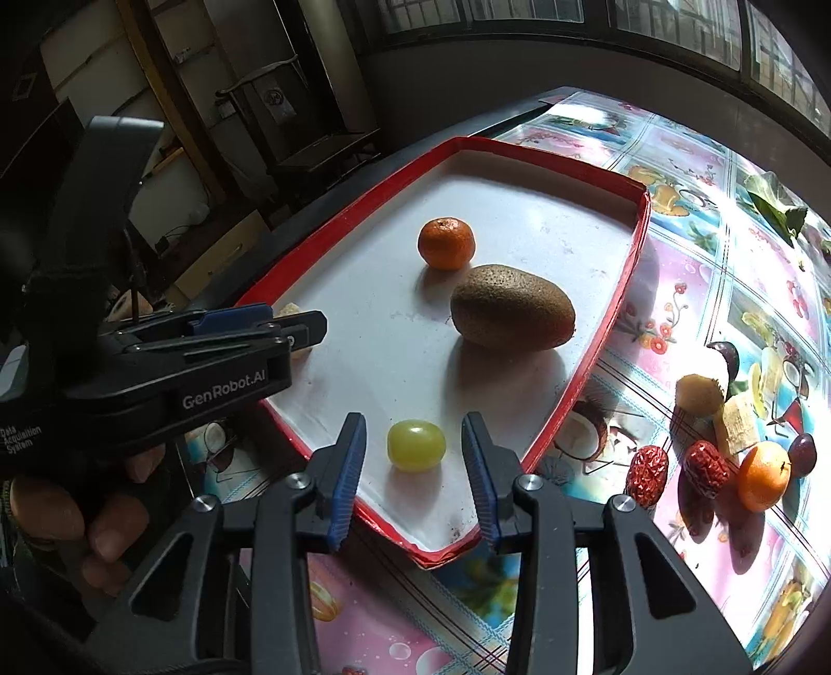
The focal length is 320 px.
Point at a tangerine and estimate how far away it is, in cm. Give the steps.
Pixel: (445, 243)
Endpoints: (417, 244), (476, 244)
Size in the image = 476 − 417 = 59 px
Actual size ≈ 3.6 cm
Depth = focal length × actual size / size in the image = 320 × 3.6 / 59 = 19.5 cm
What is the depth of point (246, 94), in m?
0.968
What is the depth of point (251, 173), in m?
1.332
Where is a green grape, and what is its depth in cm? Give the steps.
Pixel: (416, 445)
Endpoints: (386, 446), (446, 446)
Size in the image = 446 − 386 = 60 px
Actual size ≈ 2.6 cm
Depth = focal length × actual size / size in the image = 320 × 2.6 / 60 = 13.9 cm
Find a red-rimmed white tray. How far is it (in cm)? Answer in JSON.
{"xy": [624, 281], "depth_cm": 14.2}
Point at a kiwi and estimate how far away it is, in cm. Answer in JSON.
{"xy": [512, 313], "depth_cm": 13.4}
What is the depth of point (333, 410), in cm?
16.7
